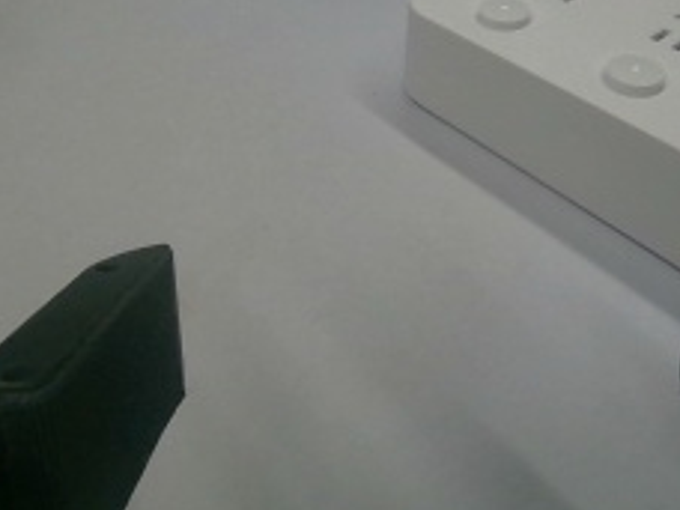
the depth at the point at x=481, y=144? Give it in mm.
About 185 millimetres

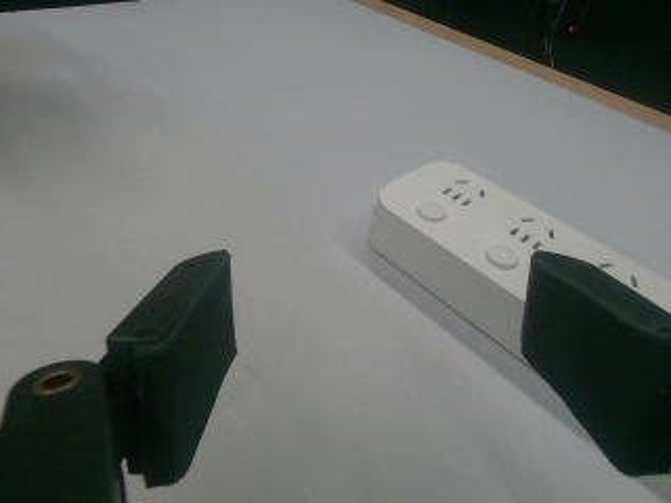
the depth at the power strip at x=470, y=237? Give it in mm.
About 219 millimetres

